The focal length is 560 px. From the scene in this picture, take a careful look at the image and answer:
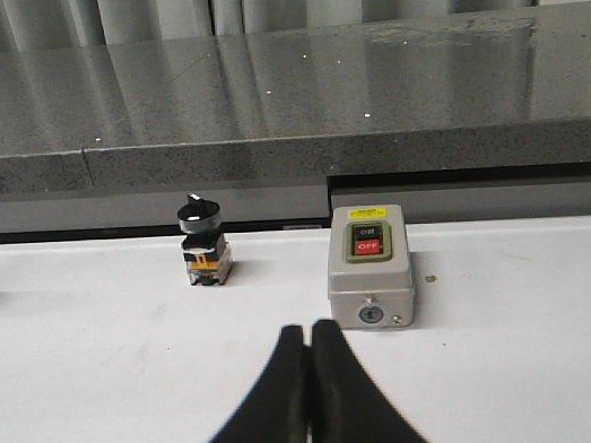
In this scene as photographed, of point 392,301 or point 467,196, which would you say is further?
point 467,196

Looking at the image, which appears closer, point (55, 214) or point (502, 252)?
point (502, 252)

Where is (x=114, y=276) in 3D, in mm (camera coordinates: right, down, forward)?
(-162, 49, 504)

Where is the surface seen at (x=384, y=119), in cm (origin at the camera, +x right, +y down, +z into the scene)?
(8.2, -9.4, 51.0)

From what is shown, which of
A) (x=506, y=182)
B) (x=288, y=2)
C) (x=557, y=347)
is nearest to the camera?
(x=557, y=347)

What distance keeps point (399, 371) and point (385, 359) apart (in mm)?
14

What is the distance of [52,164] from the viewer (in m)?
0.527

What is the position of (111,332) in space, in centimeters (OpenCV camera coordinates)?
(-14.0, 8.5, 43.0)

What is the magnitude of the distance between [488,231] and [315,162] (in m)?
0.167

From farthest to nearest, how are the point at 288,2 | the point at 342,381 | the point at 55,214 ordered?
the point at 288,2 > the point at 55,214 > the point at 342,381

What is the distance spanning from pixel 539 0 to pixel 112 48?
781mm

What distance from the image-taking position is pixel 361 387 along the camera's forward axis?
0.086m

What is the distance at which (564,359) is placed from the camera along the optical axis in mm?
351

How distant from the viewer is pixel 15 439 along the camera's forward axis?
13.59 inches

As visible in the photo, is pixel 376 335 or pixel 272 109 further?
pixel 272 109

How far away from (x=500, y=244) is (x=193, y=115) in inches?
13.10

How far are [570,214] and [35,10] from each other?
1048mm

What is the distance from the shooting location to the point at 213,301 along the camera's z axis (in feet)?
1.481

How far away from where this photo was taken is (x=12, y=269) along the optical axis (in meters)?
0.535

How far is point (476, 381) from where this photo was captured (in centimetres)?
34.3

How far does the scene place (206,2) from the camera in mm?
1054

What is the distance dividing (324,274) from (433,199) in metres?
0.130

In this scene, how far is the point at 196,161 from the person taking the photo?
51.0 centimetres
